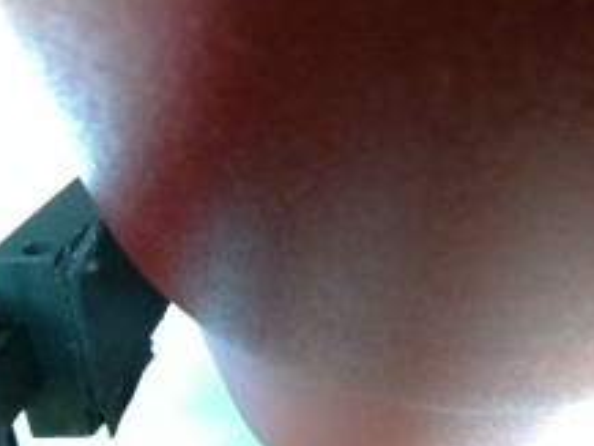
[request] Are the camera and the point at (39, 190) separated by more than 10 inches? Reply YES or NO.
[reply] NO
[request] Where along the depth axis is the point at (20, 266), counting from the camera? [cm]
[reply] Estimated at 7 centimeters.
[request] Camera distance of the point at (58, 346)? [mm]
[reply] The depth is 78 millimeters.
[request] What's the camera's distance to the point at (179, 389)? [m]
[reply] It's about 0.17 meters away.
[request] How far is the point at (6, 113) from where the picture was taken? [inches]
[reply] It's roughly 9 inches from the lens.
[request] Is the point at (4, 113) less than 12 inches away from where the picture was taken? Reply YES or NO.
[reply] YES
